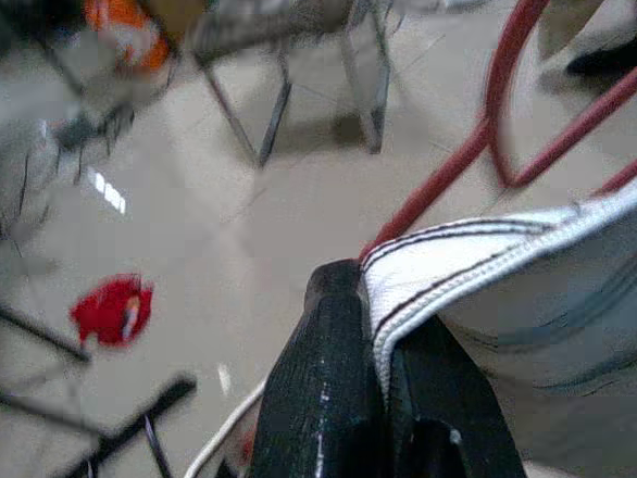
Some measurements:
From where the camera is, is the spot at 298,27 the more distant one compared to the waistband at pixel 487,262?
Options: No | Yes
Yes
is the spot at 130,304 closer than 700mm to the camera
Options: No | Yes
No
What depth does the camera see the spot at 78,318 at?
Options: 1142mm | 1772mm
1142mm
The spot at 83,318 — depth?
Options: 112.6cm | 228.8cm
112.6cm
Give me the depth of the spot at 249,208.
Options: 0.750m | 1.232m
1.232m
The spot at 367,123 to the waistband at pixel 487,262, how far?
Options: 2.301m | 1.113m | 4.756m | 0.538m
1.113m
